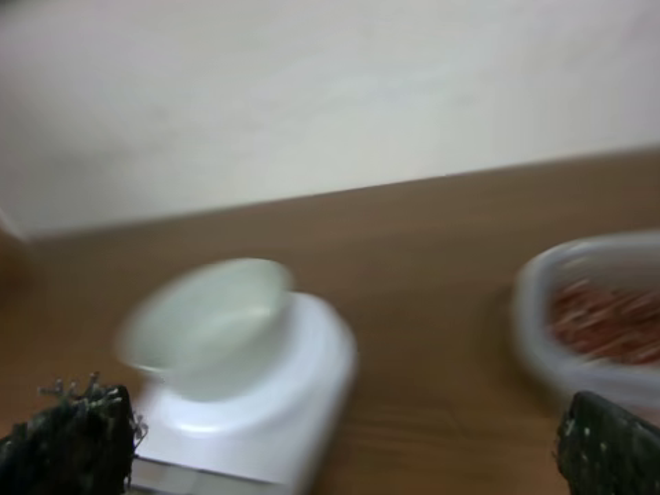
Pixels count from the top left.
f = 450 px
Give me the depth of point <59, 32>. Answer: Approx. 68.6 centimeters.
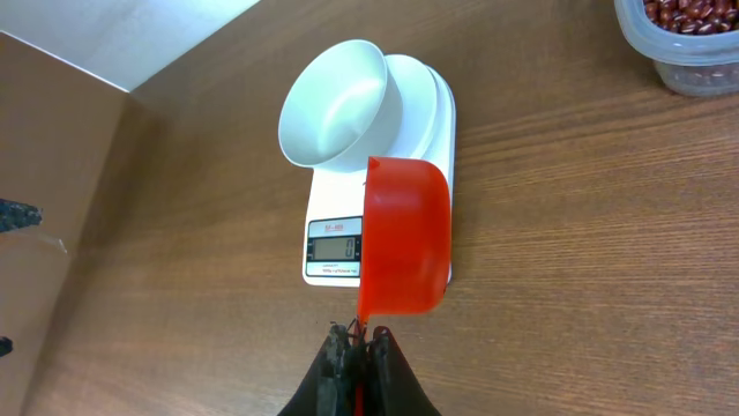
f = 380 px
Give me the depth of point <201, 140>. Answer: Approx. 63.2 centimeters.
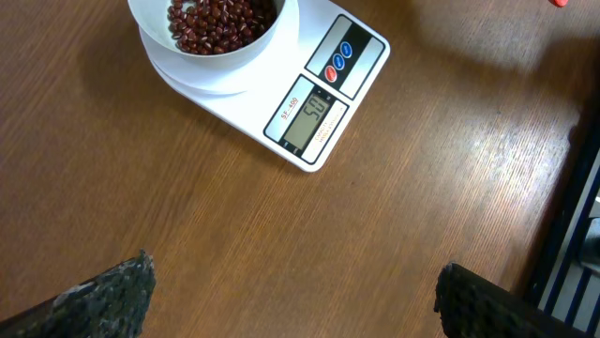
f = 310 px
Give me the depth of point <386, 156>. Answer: Approx. 30.0 centimeters.
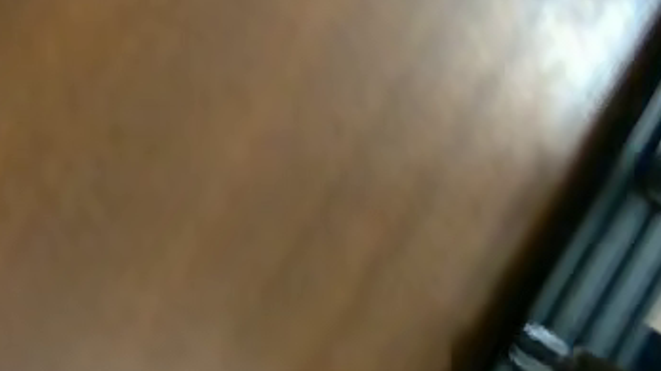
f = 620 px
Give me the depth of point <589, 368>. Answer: Approx. 9.5 centimeters.
